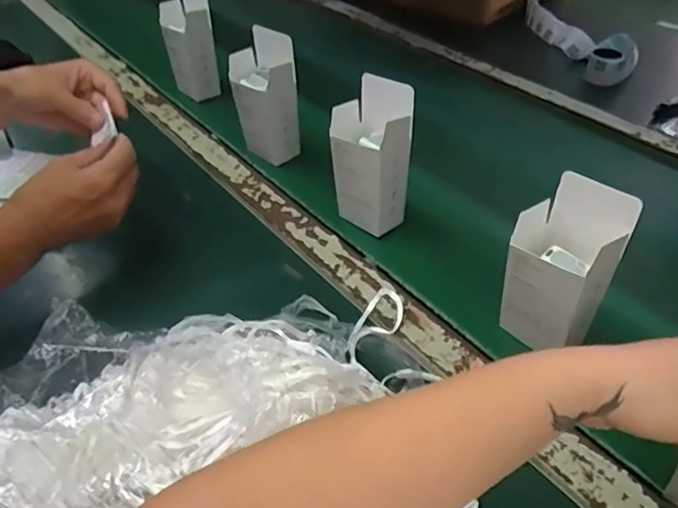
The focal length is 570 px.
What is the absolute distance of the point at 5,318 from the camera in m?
0.56

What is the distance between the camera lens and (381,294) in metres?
0.53

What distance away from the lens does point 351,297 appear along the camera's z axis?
0.53m

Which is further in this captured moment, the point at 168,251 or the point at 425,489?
the point at 168,251

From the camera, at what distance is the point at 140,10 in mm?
1061

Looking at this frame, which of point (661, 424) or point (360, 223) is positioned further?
point (360, 223)

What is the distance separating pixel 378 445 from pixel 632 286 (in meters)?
0.52

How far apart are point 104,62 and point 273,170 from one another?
41.7 cm

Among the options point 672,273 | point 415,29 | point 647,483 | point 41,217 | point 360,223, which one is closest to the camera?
point 647,483

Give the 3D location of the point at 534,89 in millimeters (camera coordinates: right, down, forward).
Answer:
(288, -243, 817)

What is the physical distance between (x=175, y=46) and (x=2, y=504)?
62.6cm

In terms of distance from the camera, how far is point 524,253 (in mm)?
435

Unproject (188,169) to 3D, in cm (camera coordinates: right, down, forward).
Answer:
(-18.0, -10.2, 68.5)

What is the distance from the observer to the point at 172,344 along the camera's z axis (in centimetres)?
41.9

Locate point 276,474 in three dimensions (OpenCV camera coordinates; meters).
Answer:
(-0.029, 0.102, 0.266)

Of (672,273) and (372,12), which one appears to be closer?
(672,273)

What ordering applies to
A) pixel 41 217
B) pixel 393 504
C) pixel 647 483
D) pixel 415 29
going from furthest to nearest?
1. pixel 415 29
2. pixel 41 217
3. pixel 647 483
4. pixel 393 504

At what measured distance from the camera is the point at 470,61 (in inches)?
35.77

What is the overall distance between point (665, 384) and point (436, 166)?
0.40 meters

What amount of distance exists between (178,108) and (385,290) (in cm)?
48.0

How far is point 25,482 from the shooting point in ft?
1.32

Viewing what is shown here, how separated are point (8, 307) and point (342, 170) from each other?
347mm

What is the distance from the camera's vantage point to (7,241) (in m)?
0.51
